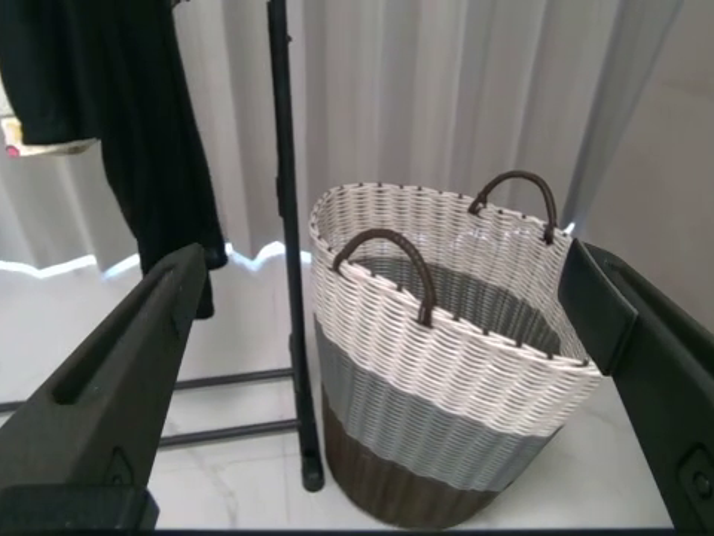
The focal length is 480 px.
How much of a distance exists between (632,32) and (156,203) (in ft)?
4.516

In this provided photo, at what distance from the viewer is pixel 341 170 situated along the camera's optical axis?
1.388 m

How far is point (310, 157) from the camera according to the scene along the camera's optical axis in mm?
1323

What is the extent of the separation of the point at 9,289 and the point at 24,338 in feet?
0.764

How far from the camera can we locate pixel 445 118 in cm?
137.6

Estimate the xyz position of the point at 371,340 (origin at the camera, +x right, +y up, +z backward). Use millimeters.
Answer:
(18, -95, -634)

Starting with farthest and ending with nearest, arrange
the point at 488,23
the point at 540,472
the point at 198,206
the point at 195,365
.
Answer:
the point at 488,23 > the point at 195,365 > the point at 540,472 > the point at 198,206

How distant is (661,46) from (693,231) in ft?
1.661

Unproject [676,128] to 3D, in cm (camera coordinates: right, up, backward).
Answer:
(78.3, 34.2, -118.9)

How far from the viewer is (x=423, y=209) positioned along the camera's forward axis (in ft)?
2.900

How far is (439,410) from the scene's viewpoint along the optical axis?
0.623 metres

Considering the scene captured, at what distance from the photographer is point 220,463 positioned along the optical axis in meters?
0.874

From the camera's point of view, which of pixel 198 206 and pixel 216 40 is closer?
pixel 198 206

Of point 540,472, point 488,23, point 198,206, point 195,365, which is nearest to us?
point 198,206

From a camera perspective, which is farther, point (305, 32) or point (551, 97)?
point (551, 97)

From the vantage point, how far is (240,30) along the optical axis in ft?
3.696

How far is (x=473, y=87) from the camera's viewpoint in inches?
52.95

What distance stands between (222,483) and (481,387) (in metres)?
0.525

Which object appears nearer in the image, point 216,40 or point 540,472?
point 540,472

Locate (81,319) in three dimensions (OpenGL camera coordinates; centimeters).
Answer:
(-68.4, -12.7, -117.8)

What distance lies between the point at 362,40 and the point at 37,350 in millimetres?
1071

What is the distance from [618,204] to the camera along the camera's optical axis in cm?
143.7

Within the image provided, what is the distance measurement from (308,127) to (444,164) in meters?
0.431
